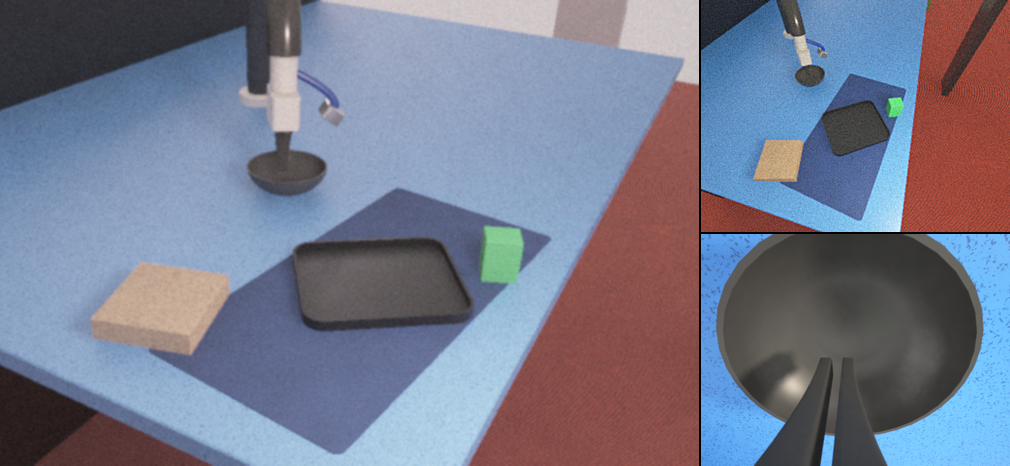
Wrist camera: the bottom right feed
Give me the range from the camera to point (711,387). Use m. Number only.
0.165

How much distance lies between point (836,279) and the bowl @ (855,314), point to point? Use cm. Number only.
2.5

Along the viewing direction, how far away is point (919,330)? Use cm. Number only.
12.4

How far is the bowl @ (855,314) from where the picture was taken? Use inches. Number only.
4.9

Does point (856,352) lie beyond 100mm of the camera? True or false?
true

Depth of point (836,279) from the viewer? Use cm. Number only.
10.9

